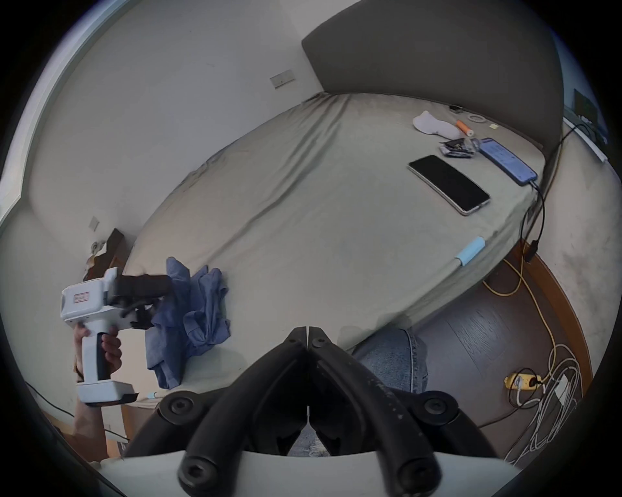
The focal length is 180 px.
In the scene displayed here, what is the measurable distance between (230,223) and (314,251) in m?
0.271

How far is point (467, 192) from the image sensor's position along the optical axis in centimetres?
21.3

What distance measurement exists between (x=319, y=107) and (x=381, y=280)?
98.6 cm

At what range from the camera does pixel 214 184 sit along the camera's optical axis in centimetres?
70.6

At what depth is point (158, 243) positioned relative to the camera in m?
0.663

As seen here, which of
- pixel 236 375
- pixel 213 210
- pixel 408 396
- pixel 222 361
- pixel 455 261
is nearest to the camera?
pixel 408 396

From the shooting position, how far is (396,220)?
249mm

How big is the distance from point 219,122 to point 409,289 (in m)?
1.520

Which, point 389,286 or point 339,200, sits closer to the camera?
point 389,286

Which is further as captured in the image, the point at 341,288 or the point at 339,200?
the point at 339,200

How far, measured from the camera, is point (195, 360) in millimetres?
244

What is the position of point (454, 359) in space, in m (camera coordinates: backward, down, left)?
(-0.411, 0.364, -0.473)

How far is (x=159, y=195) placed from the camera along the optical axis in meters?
1.187

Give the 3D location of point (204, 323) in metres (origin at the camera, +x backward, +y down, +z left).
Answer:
(-0.256, 0.123, 0.177)

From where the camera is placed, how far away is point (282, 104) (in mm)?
1111

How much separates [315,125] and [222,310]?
2.338ft

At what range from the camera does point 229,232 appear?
408mm

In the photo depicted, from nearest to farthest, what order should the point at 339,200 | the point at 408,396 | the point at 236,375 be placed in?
the point at 408,396 < the point at 236,375 < the point at 339,200

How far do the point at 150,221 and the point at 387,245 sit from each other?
1696 mm

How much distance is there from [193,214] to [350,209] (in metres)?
0.618

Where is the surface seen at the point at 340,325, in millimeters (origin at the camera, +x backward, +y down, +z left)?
(-200, 90, -34)

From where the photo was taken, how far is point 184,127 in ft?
3.108

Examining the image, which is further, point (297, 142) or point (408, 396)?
point (297, 142)
